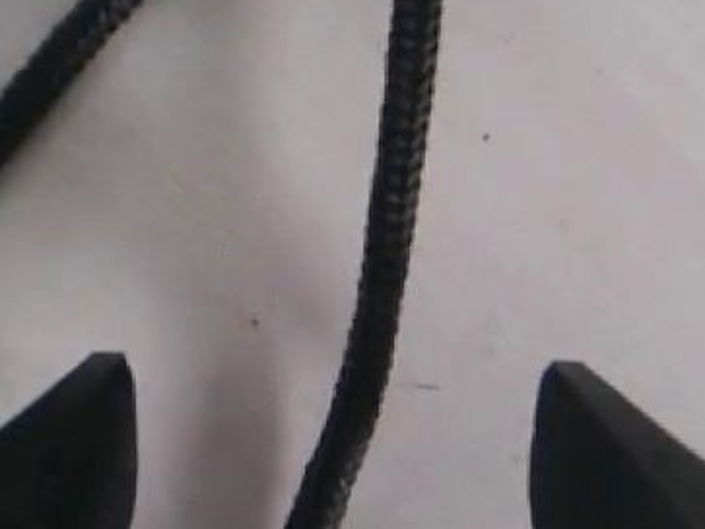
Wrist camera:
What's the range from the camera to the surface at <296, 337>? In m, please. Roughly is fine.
Roughly 0.14 meters.
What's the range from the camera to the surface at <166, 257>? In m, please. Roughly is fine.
Roughly 0.14 meters.
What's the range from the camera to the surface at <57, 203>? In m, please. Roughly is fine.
Roughly 0.14 meters.
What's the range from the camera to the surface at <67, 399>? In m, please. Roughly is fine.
Roughly 0.10 meters.
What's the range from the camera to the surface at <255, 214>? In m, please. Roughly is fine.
Roughly 0.14 meters.
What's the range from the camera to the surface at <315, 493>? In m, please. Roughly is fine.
Roughly 0.14 meters.
